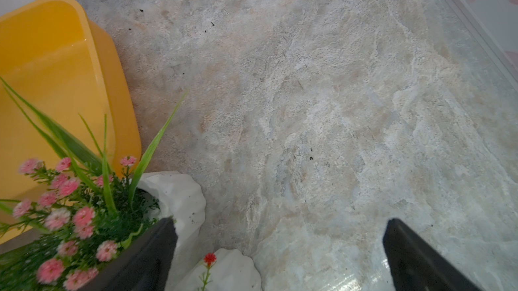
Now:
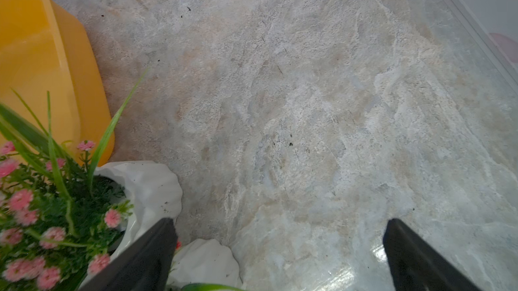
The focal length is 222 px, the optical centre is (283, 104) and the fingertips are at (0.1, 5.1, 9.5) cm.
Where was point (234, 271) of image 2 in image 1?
[257, 282]
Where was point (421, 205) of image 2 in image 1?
[439, 222]
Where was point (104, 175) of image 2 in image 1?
[140, 187]
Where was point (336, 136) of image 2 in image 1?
[355, 152]
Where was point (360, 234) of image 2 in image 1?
[379, 249]
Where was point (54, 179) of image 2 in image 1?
[103, 194]
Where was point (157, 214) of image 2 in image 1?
[186, 224]
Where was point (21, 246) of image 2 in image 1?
[77, 257]
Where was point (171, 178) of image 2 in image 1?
[196, 188]
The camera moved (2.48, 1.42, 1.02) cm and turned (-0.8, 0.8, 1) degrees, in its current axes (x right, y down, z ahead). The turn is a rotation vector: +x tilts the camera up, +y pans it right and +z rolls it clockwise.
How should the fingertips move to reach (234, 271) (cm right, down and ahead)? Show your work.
In image 1: (257, 282)
Lens distortion: small
Corrected for the turn = (257, 282) rotated by (0.8, -0.8, -1) degrees = (257, 278)
Parallax in x = 257 - 234 = 23 px
Pixels from centre = 257 - 283 = -26 px
Depth = (focal length * move right - pixels from centre * move ahead) / parallax = (222 * 2.48 - (-26) * 1.02) / 23 = (550.56 - (-26.52)) / 23 = 577.08 / 23 = 25.1 cm
Right of the camera: about -5.4 cm
Down from the camera: about 17.7 cm
Offset = (right, down, depth) - fingertips = (-5.4, 17.7, 25.1) - (0.1, 5.1, 9.5) = (-5.5, 12.6, 15.6) cm
Between the fingers? no
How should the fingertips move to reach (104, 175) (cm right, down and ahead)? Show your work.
In image 1: (140, 187)
Lens distortion: small
Corrected for the turn = (140, 187) rotated by (0.8, -0.8, -1) degrees = (138, 187)
Parallax in x = 138 - 104 = 34 px
Pixels from centre = 138 - 283 = -145 px
Depth = (focal length * move right - pixels from centre * move ahead) / parallax = (222 * 2.48 - (-145) * 1.02) / 34 = (550.56 - (-147.9)) / 34 = 698.46 / 34 = 20.5 cm
Right of the camera: about -16.4 cm
Down from the camera: about 6.2 cm
Offset = (right, down, depth) - fingertips = (-16.4, 6.2, 20.5) - (0.1, 5.1, 9.5) = (-16.5, 1.1, 11.0) cm
Between the fingers? no
